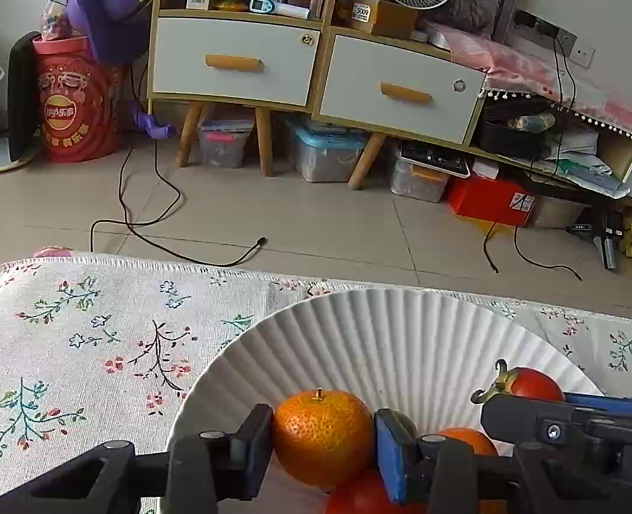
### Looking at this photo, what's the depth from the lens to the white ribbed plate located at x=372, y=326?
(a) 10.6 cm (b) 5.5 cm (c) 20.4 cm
c

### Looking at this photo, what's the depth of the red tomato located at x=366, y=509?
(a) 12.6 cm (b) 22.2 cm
a

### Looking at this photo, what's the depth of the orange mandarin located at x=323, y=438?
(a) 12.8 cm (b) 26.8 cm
a

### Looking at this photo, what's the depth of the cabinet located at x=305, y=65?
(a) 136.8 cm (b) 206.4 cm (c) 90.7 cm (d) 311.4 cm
c

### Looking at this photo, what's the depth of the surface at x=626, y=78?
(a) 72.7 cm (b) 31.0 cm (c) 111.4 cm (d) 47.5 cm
c

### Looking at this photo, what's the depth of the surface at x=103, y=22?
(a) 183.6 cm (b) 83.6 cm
b

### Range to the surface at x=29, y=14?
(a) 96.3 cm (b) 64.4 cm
a

